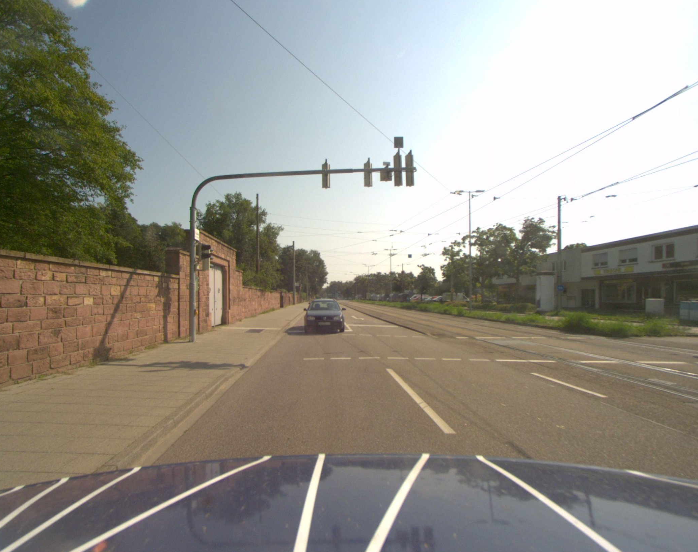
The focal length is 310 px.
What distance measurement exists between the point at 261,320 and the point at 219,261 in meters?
5.41

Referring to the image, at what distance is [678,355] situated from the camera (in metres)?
9.66

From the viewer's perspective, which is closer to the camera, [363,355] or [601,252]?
[363,355]

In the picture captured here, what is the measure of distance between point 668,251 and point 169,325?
131 ft

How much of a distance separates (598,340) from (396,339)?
25.7ft

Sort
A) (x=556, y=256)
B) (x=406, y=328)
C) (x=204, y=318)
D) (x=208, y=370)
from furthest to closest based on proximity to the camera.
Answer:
(x=556, y=256)
(x=406, y=328)
(x=204, y=318)
(x=208, y=370)

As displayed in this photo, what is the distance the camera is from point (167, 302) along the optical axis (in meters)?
8.94

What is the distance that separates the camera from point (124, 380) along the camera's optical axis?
17.3ft

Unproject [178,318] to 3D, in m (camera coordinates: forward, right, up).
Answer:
(9.55, -5.67, -1.40)

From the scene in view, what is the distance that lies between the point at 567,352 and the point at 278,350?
8.79 m

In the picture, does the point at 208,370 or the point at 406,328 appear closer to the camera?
the point at 208,370

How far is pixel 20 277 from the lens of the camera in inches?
174

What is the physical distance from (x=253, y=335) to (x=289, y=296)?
110 feet

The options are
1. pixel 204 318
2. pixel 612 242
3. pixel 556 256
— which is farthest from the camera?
pixel 556 256

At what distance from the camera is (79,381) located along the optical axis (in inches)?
198

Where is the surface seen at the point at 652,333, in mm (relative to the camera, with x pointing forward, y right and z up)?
(12979, 11693, -2311)

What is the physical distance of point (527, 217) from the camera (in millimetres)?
37723

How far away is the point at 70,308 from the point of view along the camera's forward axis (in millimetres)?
5322

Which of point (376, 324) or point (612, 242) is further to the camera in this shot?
point (612, 242)

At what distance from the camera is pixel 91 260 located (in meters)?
13.3

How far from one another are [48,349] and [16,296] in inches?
42.7

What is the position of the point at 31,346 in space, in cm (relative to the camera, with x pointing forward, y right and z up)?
(453, -525, -116)

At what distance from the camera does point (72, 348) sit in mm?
5348
